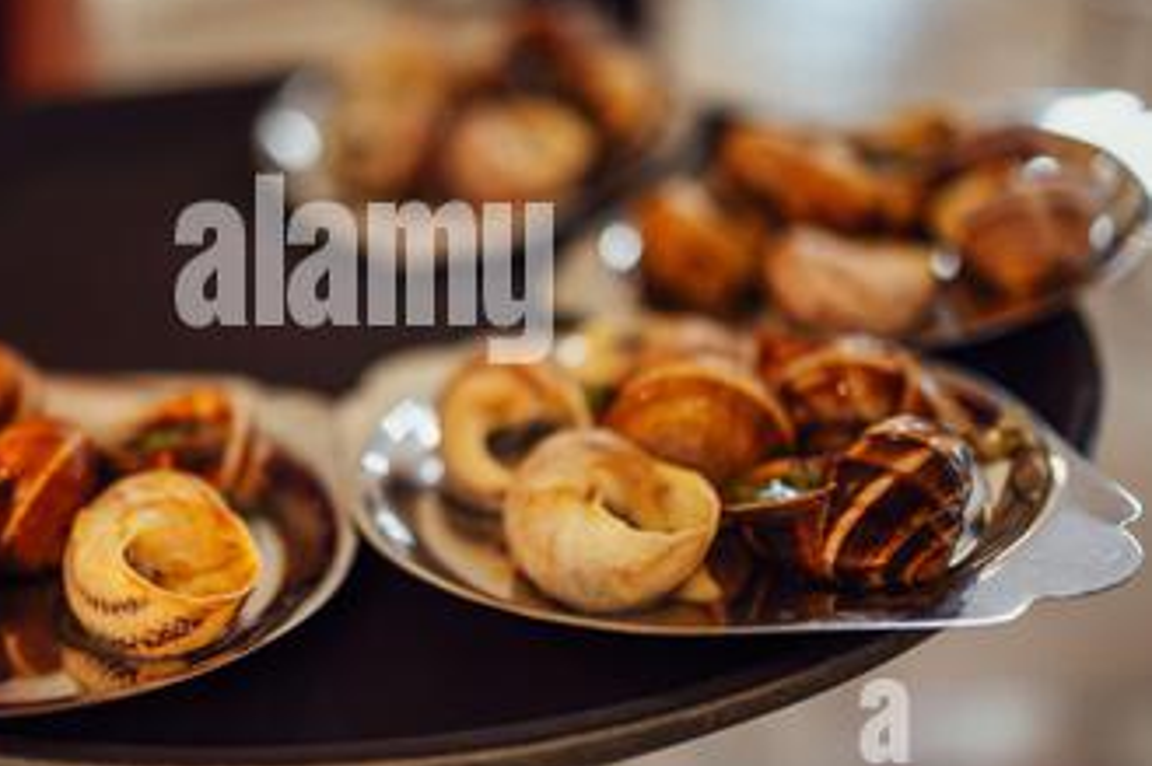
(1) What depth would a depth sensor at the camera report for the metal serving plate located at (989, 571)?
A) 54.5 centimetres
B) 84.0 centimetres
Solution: A)
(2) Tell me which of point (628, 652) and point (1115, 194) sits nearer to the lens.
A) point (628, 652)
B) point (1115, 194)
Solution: A)
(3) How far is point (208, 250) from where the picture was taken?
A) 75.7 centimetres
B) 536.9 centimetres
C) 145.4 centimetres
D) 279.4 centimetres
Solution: A)
